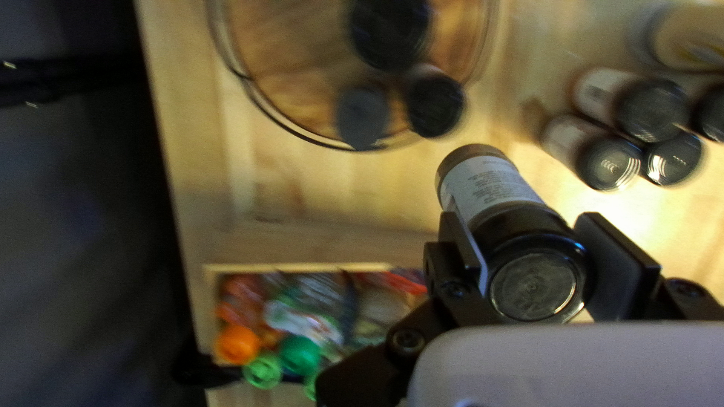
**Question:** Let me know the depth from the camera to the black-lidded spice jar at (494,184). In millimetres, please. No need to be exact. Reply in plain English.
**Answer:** Measured from the camera, the black-lidded spice jar at (494,184) is 180 millimetres away.

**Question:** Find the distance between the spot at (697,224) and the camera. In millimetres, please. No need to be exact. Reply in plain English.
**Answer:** The spot at (697,224) is at a depth of 438 millimetres.

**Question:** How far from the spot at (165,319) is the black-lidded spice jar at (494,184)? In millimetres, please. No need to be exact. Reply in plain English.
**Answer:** The distance separating the black-lidded spice jar at (494,184) and the spot at (165,319) is roughly 721 millimetres.

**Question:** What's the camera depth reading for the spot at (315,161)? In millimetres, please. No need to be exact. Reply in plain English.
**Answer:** The photo places the spot at (315,161) at a depth of 440 millimetres.

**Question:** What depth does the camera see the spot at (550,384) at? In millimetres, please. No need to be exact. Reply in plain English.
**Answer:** Measured from the camera, the spot at (550,384) is 69 millimetres away.

